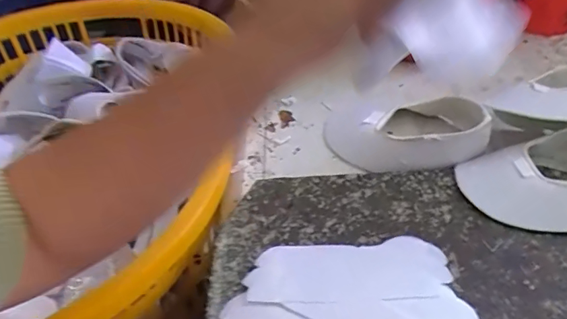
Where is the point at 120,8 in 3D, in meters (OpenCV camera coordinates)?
(-0.263, -0.245, 0.765)

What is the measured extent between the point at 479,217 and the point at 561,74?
0.804ft

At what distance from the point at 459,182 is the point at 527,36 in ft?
1.139

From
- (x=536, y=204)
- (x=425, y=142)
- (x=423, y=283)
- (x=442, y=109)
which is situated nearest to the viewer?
(x=423, y=283)

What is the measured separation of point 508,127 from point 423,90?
120mm

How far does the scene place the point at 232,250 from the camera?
0.413m

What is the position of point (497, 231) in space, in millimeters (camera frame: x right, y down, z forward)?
(187, 63, 412)

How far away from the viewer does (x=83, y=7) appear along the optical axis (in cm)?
79.8

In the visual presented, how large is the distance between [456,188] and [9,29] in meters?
0.723

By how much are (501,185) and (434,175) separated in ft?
0.201

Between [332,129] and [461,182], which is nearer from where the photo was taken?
[461,182]

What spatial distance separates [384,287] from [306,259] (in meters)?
0.068

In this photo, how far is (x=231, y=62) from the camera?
265 mm

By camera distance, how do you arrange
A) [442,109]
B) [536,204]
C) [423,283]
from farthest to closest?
[442,109] → [536,204] → [423,283]

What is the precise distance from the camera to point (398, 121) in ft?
1.784

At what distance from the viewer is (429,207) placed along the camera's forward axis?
436mm

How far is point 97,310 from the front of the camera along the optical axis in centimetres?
34.6

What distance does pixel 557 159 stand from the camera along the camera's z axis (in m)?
0.510

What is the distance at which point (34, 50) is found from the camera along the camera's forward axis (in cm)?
78.6

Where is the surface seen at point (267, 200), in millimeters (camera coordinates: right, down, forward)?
(-16, 39, 454)

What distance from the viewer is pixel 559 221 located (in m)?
0.405

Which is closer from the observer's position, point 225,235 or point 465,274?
point 465,274

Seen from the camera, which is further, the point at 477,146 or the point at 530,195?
the point at 477,146
